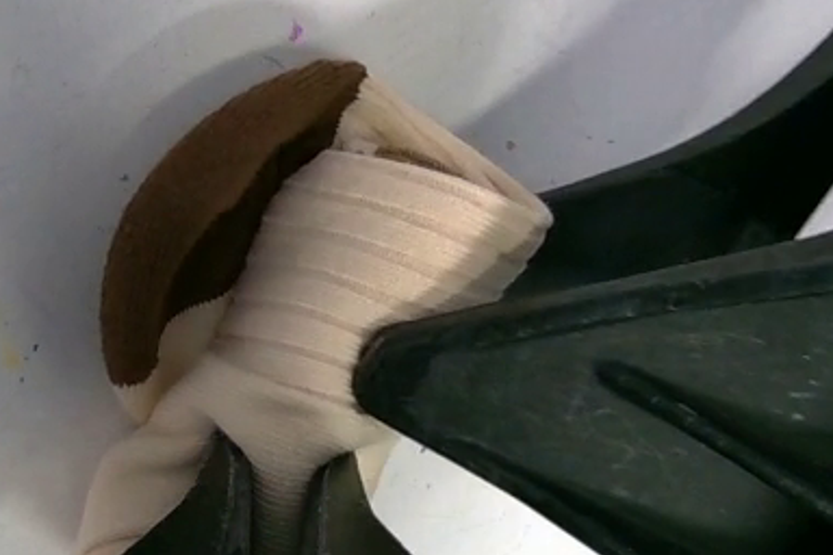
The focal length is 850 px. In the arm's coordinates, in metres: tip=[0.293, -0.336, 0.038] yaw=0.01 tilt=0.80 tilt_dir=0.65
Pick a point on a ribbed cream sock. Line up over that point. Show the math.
Ribbed cream sock: at (402, 226)
Spot straight below the gripper: (212, 400)
Offset right in the image ≈ 0.015 m
Offset up in the image ≈ 0.041 m
Image right, in the arm's axes = (cos(yaw), sin(yaw)) = (cos(0.01), sin(0.01)) = (1.000, 0.010)
Image up, in the arm's axes = (-sin(yaw), cos(yaw)) = (-0.010, 1.000)
Move = offset right × image right + offset up × image up = 0.015 × (1.000, 0.010) + 0.041 × (-0.010, 1.000) = (0.015, 0.041) m
New position = tip + move = (0.293, -0.336) + (0.015, 0.041) = (0.308, -0.295) m
Distance to move = √(0.015² + 0.041²) = 0.044 m
Lined up to begin with (within 0.02 m)? 0.044 ≥ 0.02, so no
